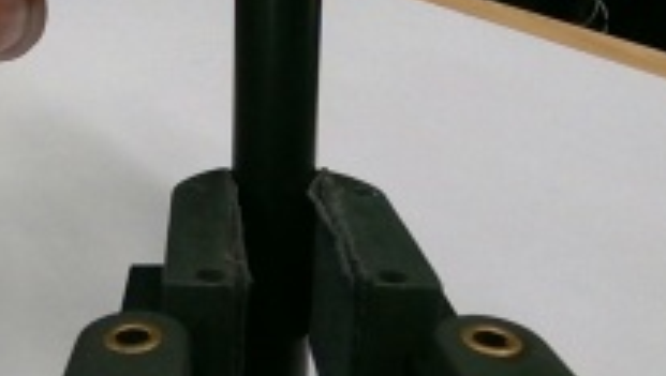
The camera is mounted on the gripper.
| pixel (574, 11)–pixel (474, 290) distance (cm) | 179.2 |
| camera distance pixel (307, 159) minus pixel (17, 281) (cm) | -13.5 |
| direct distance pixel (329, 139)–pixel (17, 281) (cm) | 15.7 |
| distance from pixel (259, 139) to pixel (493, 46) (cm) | 38.2 |
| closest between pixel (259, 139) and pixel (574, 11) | pixel (259, 139) |
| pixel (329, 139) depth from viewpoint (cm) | 32.7 |
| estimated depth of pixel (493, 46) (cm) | 44.3 |
